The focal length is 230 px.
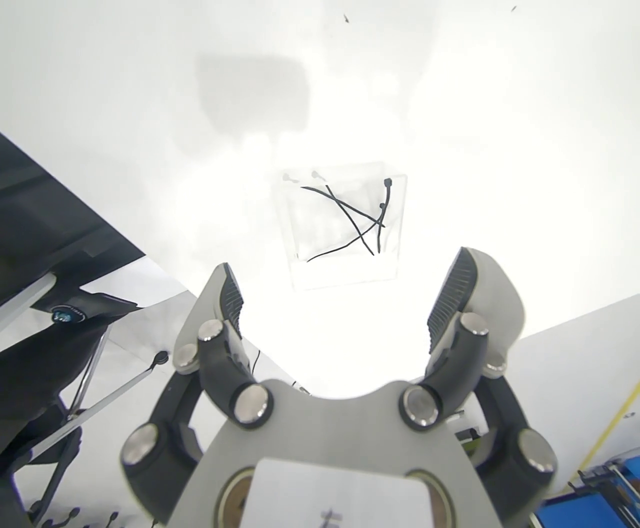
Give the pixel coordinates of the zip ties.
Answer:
(349, 220)

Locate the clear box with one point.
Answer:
[345,276]

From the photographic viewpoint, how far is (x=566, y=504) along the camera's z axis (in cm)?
331.4

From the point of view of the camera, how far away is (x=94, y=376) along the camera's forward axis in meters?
1.271

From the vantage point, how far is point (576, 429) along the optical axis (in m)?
2.507

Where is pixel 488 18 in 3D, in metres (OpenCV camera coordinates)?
(0.101, -0.154, 0.150)

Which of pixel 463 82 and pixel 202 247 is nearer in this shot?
pixel 463 82

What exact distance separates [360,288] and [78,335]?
0.875 m

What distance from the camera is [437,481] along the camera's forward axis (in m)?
0.047

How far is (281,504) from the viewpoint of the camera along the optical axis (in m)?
0.042

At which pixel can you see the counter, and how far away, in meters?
(150, 125), 0.162 meters

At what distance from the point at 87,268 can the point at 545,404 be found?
334.6 centimetres

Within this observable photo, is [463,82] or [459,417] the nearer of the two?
[463,82]

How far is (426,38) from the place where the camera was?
15.2cm

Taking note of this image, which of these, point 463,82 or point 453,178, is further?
point 453,178

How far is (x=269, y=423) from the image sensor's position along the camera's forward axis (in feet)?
0.180

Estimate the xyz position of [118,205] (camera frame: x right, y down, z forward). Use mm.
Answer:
(-187, -35, 189)

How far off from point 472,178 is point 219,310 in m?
0.227

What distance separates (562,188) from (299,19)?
27.4 cm

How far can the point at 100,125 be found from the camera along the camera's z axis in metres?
0.158
